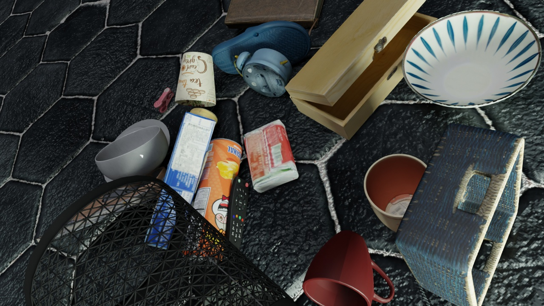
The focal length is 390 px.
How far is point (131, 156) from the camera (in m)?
0.708
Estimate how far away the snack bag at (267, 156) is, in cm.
67.2
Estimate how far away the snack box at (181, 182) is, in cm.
66.0
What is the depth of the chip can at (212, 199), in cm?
65.5
